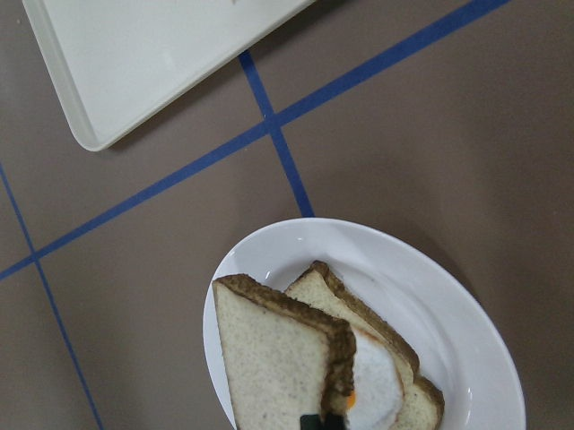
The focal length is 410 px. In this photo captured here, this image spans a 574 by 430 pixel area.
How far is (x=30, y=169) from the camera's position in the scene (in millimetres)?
488

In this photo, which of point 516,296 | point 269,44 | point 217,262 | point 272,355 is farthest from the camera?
point 217,262

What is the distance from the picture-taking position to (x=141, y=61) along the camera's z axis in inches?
14.09

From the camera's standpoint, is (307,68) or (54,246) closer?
(307,68)

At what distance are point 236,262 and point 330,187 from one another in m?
0.088

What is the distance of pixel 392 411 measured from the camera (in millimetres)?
267

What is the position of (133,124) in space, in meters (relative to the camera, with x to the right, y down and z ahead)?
(-0.137, -0.078, 0.366)

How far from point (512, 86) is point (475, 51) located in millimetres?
28

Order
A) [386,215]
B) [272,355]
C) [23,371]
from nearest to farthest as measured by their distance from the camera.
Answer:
[272,355] < [386,215] < [23,371]

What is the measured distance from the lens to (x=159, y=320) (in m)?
0.416

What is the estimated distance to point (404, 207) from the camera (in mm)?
263

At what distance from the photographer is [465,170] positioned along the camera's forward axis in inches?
9.46

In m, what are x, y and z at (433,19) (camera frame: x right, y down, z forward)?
(0.082, -0.110, 0.234)

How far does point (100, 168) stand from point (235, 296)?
0.297 meters

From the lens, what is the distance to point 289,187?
1.001ft

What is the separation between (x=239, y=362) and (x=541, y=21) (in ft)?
0.731

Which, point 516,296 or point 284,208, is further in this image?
point 284,208

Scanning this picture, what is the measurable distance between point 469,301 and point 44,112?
0.456 m

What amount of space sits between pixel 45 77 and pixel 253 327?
1.335ft

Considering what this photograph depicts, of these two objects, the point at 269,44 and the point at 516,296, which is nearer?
the point at 516,296

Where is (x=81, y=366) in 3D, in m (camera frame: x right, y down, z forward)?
(-0.258, 0.191, 0.516)

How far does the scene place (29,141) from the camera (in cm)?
47.7

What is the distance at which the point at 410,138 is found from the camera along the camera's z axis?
253 millimetres
